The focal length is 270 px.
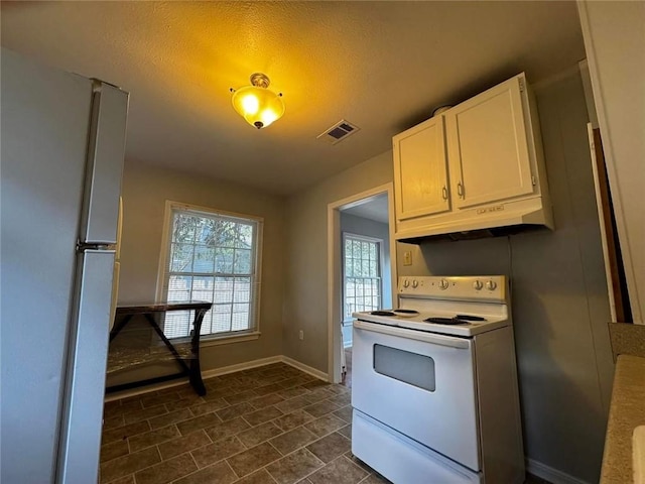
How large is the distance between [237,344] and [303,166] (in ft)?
7.47

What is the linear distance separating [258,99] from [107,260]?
4.34 feet

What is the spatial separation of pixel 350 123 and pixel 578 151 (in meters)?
1.47

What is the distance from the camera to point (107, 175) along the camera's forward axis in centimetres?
71

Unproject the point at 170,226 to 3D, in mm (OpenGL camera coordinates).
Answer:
(-1694, 174, -3051)

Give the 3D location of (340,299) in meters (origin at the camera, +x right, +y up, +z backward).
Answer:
(0.20, -0.67, -3.14)

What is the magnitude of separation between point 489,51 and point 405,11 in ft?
1.87

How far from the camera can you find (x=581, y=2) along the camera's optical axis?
92 cm

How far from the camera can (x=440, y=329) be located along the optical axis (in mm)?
1357

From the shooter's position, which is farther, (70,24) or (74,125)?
(70,24)

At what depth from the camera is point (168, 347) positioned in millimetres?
2781

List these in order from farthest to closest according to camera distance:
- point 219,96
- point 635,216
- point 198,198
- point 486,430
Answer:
point 198,198, point 219,96, point 486,430, point 635,216

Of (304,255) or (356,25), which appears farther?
(304,255)

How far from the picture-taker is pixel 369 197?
283cm

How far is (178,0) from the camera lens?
125 centimetres

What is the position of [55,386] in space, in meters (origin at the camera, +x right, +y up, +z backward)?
(-0.59, -0.32, -0.61)

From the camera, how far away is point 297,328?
3543 millimetres

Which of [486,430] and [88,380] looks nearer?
[88,380]

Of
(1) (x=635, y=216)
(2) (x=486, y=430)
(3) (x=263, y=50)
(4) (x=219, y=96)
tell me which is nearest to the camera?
(1) (x=635, y=216)

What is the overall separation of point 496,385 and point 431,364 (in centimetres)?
37

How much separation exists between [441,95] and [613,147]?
115 cm

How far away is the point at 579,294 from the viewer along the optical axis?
1530mm

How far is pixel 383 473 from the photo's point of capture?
1.53m
